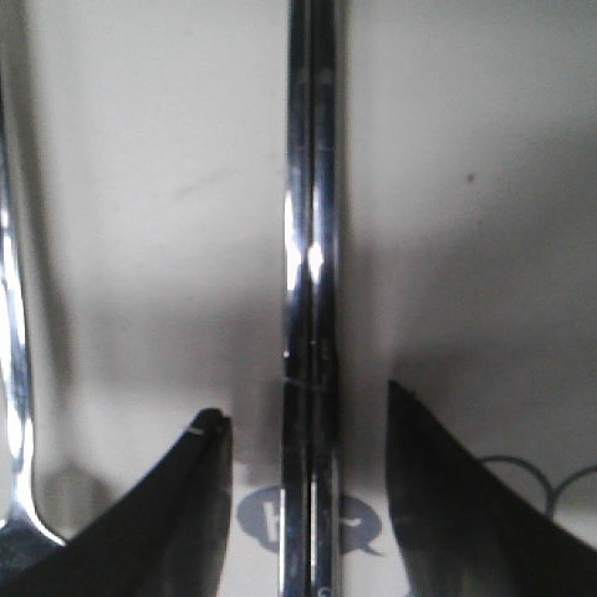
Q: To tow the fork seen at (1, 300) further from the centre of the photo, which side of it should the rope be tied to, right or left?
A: Left.
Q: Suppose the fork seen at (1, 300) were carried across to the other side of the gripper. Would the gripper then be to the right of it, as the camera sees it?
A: No.
